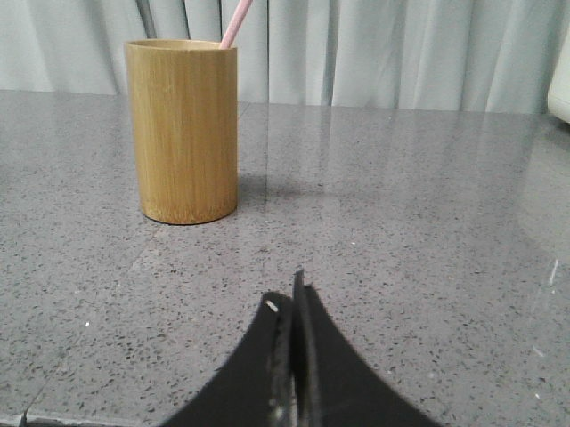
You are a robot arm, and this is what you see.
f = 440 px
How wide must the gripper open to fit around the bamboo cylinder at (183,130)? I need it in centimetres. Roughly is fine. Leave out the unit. 8
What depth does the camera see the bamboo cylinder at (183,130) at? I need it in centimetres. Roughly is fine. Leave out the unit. 31
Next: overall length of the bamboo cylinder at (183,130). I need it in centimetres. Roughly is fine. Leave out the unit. 15
